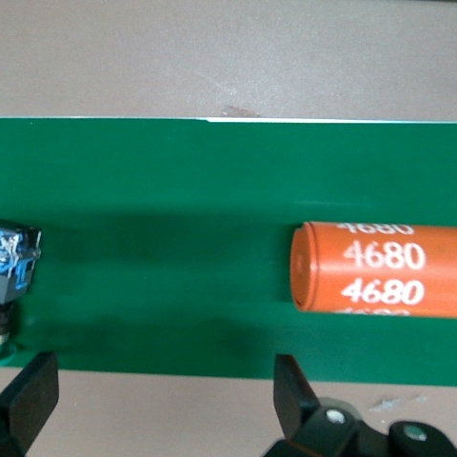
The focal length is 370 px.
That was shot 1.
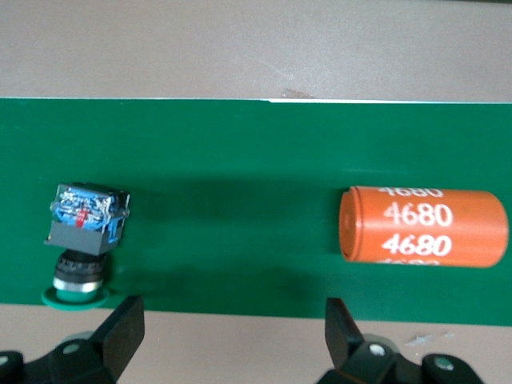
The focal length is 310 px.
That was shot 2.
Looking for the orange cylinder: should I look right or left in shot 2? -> Right
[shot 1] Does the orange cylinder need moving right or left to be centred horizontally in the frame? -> Left
